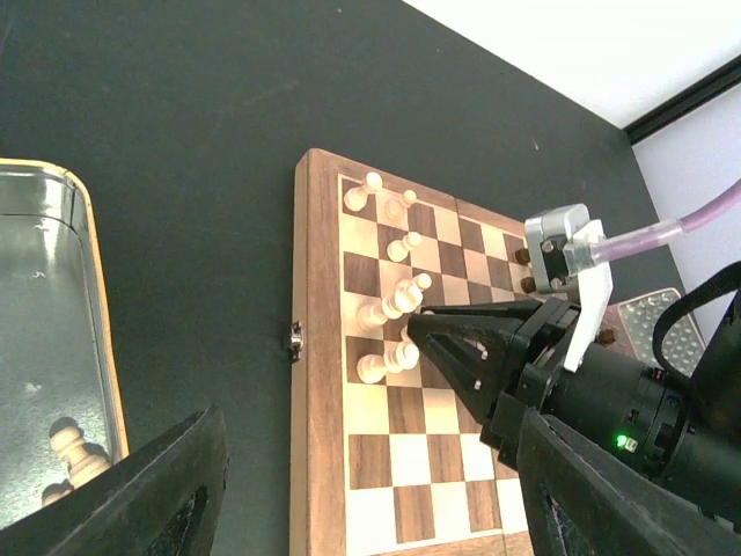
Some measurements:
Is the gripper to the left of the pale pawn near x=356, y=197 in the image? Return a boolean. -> false
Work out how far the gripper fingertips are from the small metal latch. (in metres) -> 0.194 m
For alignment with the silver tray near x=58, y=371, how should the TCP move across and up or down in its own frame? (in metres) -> left: 0.156 m, down: 0.063 m
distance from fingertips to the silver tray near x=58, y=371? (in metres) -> 0.198 m
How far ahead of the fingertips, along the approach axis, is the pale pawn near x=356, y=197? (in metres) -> 0.250 m
